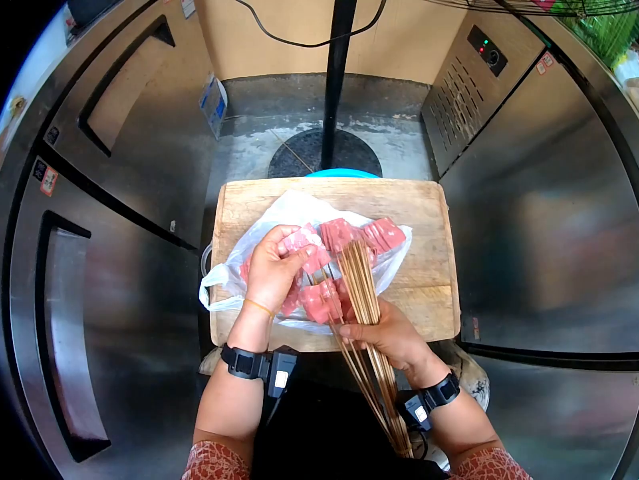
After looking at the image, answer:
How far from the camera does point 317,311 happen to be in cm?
34.2

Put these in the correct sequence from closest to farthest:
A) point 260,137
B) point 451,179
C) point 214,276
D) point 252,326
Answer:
1. point 252,326
2. point 214,276
3. point 451,179
4. point 260,137

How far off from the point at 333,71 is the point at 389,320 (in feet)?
1.538

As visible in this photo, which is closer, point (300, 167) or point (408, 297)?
point (408, 297)

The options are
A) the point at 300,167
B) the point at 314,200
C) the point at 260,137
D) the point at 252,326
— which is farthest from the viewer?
the point at 260,137

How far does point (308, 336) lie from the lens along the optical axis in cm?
41.8

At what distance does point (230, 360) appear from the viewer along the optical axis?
257 mm

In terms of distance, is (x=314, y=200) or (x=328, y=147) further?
(x=328, y=147)

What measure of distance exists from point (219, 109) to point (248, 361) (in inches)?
31.17

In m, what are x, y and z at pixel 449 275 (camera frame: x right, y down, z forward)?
(0.259, 0.071, 0.440)

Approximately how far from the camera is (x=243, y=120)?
0.940 m

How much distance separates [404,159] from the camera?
962mm

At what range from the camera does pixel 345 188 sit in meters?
0.489

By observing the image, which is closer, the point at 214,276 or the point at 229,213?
the point at 214,276

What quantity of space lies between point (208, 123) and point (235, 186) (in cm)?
35.1

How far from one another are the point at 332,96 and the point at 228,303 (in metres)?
0.486

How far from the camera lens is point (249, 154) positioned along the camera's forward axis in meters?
0.926

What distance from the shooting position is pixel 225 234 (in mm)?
465

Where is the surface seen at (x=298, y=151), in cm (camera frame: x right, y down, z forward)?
(-8.7, -33.1, 88.7)

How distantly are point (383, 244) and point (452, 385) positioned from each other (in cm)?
27.8

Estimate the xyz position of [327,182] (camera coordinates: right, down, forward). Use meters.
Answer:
(0.014, -0.117, 0.492)

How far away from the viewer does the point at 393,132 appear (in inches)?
38.81

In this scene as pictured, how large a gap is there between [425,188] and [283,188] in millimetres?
303
